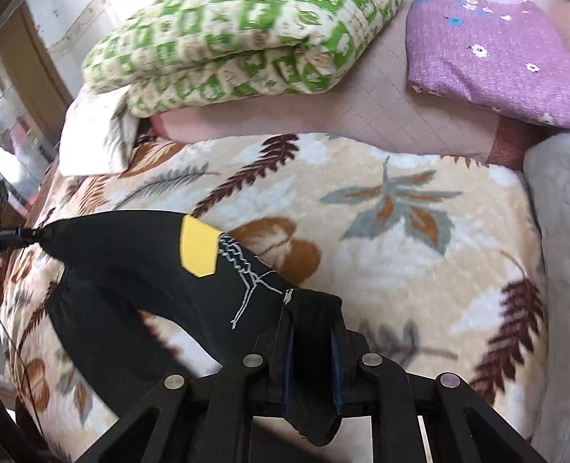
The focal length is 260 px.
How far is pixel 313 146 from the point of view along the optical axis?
0.374 m

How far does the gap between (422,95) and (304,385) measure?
347 mm

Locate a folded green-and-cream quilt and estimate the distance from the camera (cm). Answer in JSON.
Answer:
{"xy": [243, 36], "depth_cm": 20.4}

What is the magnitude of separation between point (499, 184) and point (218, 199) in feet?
1.308

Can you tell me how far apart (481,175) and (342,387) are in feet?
1.138

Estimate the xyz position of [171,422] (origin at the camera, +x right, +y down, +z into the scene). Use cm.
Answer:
(-3.2, 4.9, 4.9)

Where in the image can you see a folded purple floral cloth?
(495, 53)

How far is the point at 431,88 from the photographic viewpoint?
236 mm

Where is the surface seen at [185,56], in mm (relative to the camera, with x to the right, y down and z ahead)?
(-127, -214, 246)

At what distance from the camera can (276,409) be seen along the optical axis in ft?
0.206

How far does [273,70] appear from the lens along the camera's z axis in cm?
27.2

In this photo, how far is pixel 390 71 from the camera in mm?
270

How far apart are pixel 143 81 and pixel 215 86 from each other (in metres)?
0.180

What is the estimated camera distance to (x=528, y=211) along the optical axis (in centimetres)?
21.3

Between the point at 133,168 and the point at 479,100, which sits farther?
the point at 133,168

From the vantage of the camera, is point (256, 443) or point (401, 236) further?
point (401, 236)

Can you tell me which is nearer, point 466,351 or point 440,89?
point 466,351

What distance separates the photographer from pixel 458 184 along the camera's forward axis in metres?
0.278

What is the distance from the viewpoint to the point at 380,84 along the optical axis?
0.286 meters
